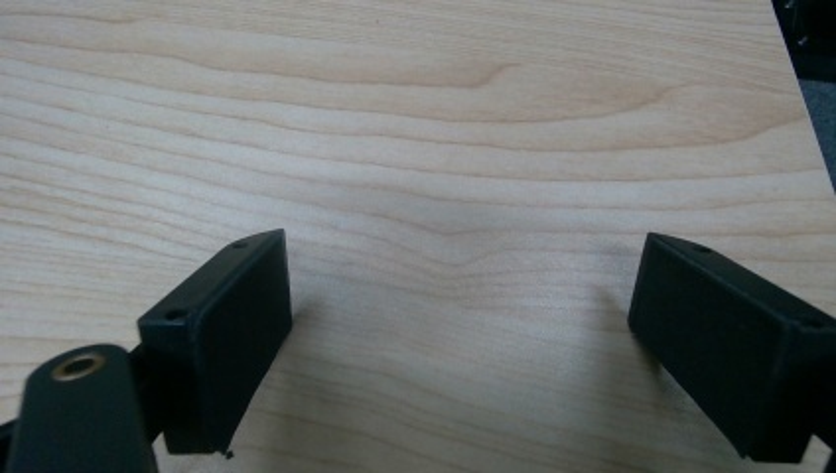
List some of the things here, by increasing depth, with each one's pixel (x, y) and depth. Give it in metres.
- black plastic object: [204, 351]; 0.069 m
- black plastic object: [754, 355]; 0.071 m

